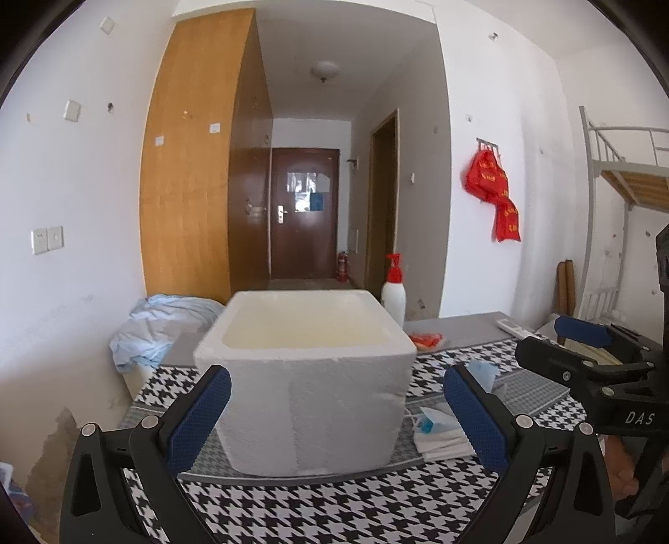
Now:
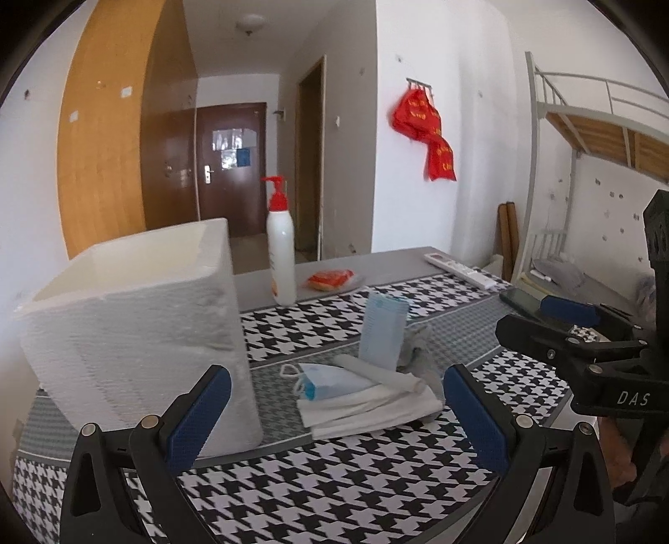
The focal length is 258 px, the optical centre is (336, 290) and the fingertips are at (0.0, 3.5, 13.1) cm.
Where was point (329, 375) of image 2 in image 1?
[439, 416]
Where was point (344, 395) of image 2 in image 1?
[448, 430]
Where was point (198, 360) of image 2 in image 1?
[386, 403]
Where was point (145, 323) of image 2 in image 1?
[362, 378]
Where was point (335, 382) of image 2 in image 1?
[445, 421]
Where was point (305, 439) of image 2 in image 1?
[419, 461]
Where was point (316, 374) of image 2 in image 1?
[432, 415]
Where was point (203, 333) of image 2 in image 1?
[398, 386]
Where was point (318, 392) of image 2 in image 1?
[434, 427]
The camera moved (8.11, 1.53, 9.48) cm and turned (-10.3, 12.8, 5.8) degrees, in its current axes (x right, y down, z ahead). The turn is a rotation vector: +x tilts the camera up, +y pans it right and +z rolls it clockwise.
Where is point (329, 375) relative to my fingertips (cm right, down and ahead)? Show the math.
Match in image 1: (439, 416)
Lens distortion: too large to triangulate
Depth ~ 22.9 cm
Right of the camera ~ -0.7 cm
Down from the camera ~ 7.8 cm
Offset = (right, down, depth) - fingertips = (-0.7, 7.8, 22.9) - (0.0, 3.5, 13.1) = (-0.7, 4.3, 9.8) cm
Between the fingers? no
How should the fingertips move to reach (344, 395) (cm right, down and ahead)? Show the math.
Match in image 1: (448, 430)
Lens distortion: too large to triangulate
Depth ~ 22.2 cm
Right of the camera ~ 0.7 cm
Down from the camera ~ 9.5 cm
Offset = (right, down, depth) - fingertips = (0.7, 9.5, 22.2) - (0.0, 3.5, 13.1) = (0.7, 6.0, 9.1) cm
Between the fingers? no
